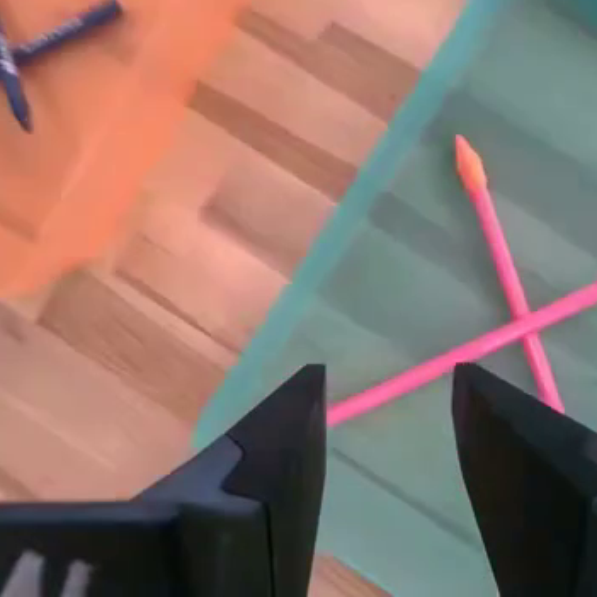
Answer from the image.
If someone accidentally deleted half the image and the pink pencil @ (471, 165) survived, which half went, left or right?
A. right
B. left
B
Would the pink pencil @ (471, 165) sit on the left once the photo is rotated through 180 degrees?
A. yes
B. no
A
